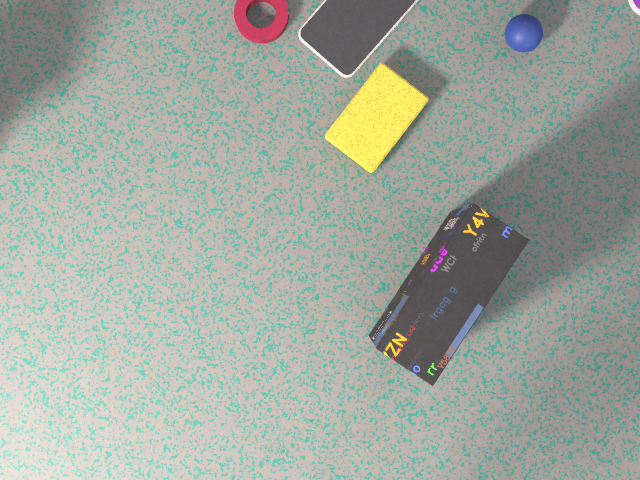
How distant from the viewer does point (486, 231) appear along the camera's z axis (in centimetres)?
104.2

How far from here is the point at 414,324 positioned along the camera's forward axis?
104.1cm

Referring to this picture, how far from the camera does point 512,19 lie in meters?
1.21

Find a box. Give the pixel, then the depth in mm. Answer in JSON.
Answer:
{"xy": [447, 291], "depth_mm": 1041}

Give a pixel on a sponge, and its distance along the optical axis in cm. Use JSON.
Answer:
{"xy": [376, 118], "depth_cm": 120.5}

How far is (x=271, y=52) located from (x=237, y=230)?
7.61 inches

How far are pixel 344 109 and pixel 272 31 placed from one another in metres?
0.11

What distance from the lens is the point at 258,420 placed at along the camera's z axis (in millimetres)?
1227

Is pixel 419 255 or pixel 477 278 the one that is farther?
pixel 419 255

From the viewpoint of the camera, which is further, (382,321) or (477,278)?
(382,321)

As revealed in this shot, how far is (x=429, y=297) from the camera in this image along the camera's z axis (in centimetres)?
104.1

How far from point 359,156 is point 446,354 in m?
0.26

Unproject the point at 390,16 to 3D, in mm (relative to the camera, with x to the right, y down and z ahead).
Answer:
(75, -237, 1225)

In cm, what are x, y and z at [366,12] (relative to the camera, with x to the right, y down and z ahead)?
(4.9, -24.1, 122.5)

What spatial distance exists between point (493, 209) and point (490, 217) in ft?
0.63

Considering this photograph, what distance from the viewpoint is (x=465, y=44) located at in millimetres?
1233

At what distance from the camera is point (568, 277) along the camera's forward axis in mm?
1229

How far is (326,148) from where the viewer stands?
1.23 metres
